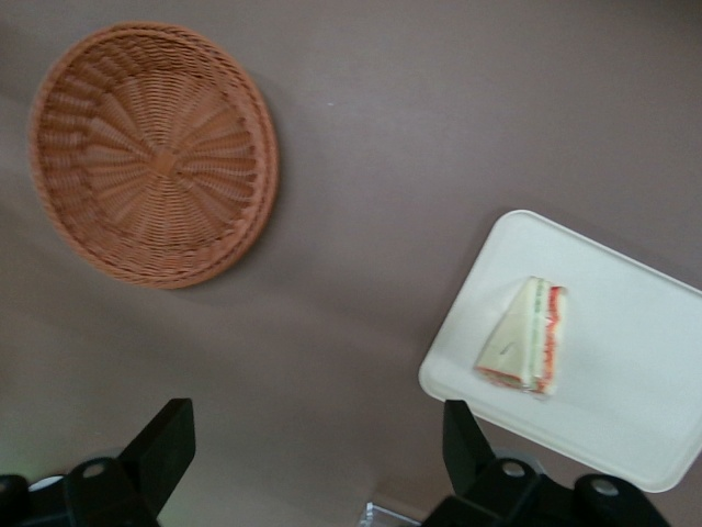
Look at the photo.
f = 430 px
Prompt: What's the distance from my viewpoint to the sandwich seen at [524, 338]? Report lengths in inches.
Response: 21.2 inches

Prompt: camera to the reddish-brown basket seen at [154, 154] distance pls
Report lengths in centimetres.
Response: 51.7 centimetres

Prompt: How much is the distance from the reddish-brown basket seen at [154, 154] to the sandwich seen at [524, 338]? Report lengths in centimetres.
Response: 51.5 centimetres

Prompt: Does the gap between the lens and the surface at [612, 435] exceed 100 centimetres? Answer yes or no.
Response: No

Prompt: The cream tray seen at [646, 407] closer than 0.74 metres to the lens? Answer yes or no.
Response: Yes

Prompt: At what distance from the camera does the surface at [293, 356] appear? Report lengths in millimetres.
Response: 567 millimetres

